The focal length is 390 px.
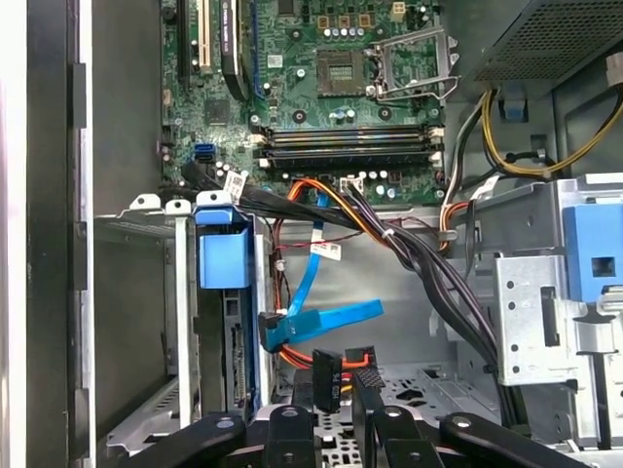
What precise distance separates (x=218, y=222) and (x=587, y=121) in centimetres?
30.9

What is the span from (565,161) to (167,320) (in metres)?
0.343

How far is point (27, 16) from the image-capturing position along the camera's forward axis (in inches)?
7.01

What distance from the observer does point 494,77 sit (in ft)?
0.999

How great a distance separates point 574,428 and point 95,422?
22.7 centimetres

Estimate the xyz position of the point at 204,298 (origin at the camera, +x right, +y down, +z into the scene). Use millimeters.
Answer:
(-52, 30, 192)

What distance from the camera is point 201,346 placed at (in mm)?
191

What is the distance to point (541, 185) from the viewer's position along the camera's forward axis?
0.199 metres

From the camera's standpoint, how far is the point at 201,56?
1.068 ft

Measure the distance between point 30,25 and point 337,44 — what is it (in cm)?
23.7

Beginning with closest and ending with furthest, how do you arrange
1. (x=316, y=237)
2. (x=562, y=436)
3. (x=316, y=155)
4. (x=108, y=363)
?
(x=562, y=436) < (x=108, y=363) < (x=316, y=237) < (x=316, y=155)

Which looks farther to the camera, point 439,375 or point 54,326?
point 439,375

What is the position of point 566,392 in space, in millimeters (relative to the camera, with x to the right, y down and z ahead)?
(127, 76, 189)

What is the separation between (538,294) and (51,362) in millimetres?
227

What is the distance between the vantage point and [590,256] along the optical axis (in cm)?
17.7

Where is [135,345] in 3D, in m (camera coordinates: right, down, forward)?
(-0.119, 0.073, 0.263)

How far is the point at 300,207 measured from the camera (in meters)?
0.268

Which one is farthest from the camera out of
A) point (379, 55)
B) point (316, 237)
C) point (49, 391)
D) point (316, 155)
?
point (379, 55)

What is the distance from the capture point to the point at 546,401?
7.89 inches

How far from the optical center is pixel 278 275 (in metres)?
0.270

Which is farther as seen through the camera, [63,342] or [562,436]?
[562,436]

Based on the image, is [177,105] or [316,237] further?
[177,105]

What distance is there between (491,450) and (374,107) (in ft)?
0.965
